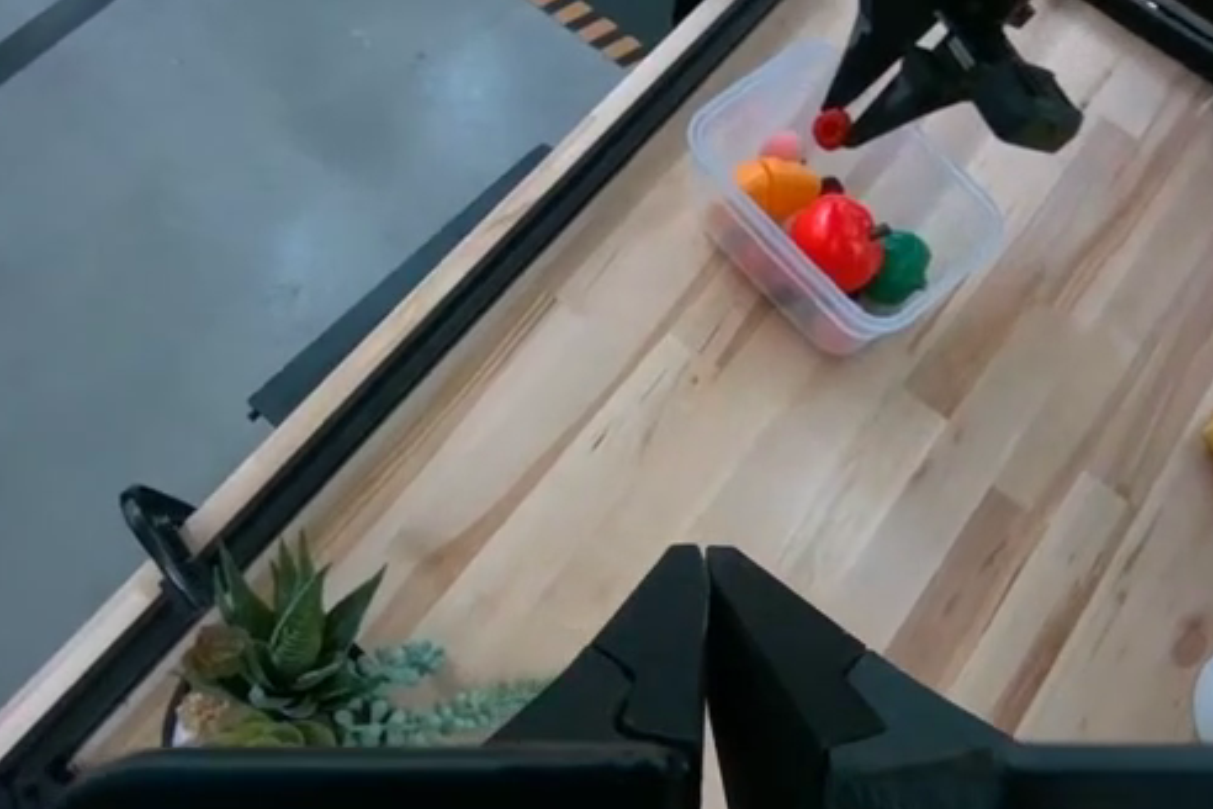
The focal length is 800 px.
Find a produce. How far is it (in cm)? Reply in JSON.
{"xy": [832, 230], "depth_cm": 46.8}
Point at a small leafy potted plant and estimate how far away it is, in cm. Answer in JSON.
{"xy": [284, 686], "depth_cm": 35.3}
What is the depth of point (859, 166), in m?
0.556
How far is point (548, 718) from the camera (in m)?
0.062
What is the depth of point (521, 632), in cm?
44.7
